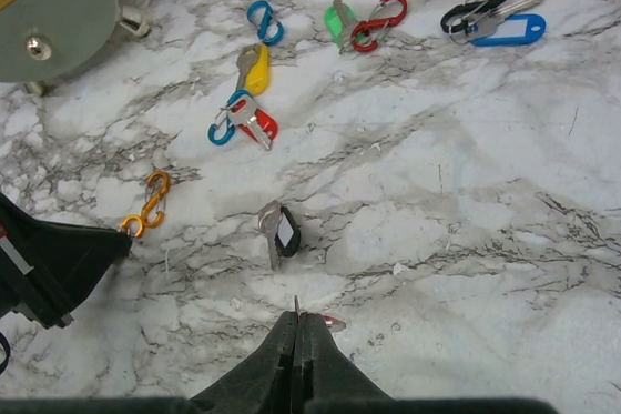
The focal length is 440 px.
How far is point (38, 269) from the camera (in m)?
0.293
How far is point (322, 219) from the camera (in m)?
0.311
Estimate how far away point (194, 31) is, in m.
0.415
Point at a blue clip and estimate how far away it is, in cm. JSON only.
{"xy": [536, 24], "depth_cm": 28.0}
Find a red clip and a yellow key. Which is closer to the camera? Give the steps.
Red clip: at (366, 26), depth ~ 32.7 cm
Yellow key: at (257, 78), depth ~ 36.2 cm
Compare the depths: 32.7 < 36.2
Closer: red clip
